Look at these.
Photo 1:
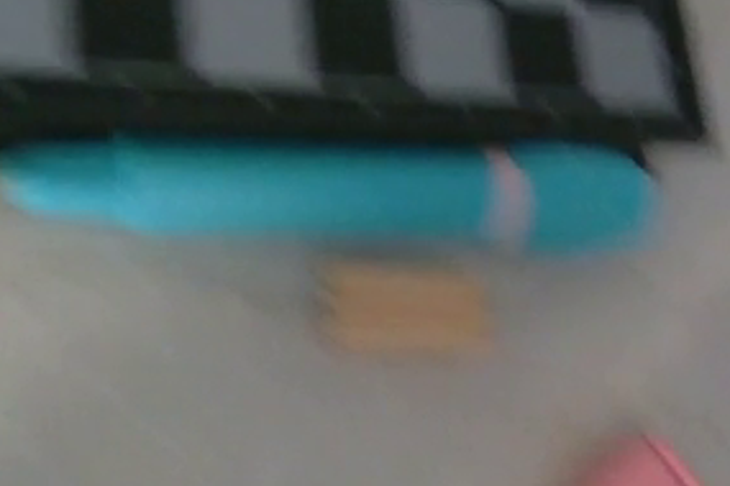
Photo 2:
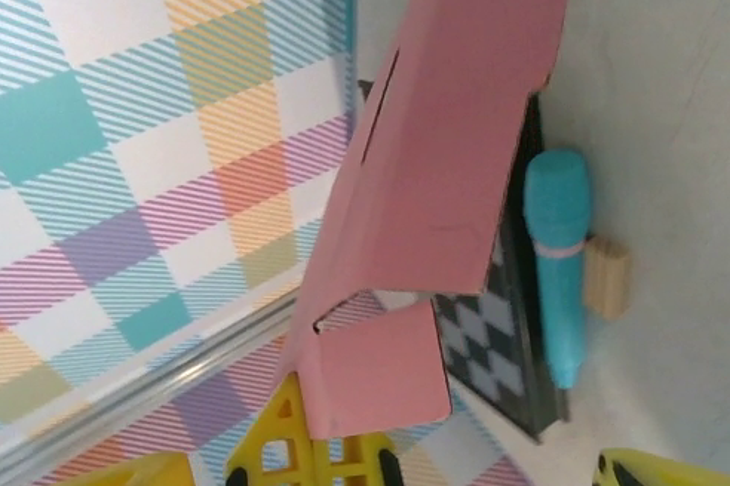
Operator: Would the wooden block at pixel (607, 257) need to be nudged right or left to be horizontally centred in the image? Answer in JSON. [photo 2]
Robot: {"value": "left"}
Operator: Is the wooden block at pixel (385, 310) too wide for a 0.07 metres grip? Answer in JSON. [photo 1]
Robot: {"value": false}
